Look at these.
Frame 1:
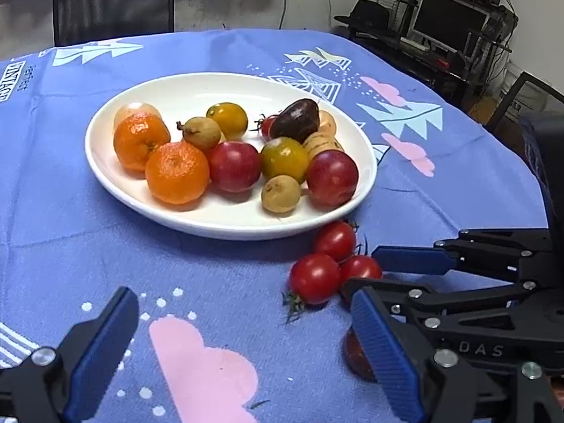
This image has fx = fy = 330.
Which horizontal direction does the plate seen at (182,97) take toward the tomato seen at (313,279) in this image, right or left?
right
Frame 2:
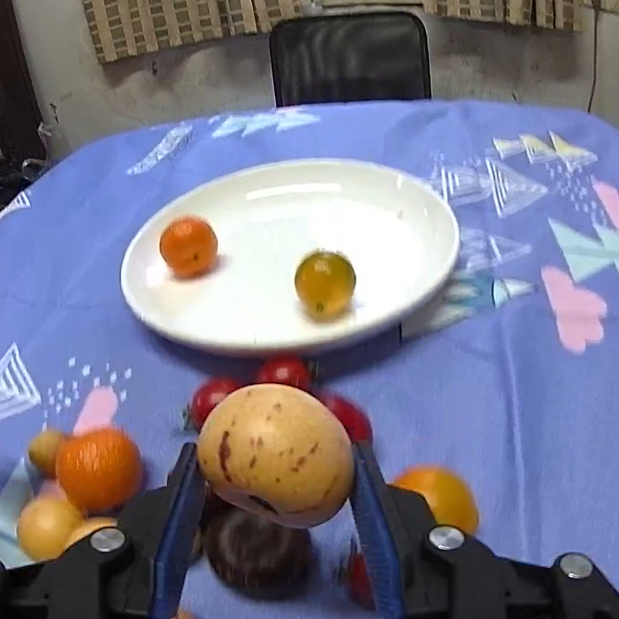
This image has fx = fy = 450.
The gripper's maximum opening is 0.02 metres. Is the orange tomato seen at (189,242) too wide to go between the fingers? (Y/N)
Y
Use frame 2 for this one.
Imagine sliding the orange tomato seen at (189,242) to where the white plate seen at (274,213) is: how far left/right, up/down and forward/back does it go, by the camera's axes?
right 0.062 metres, up 0.043 metres, forward 0.074 metres
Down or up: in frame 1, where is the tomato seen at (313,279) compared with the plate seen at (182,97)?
down
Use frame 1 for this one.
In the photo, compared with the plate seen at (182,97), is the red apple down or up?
down
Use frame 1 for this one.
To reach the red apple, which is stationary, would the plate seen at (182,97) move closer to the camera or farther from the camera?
closer
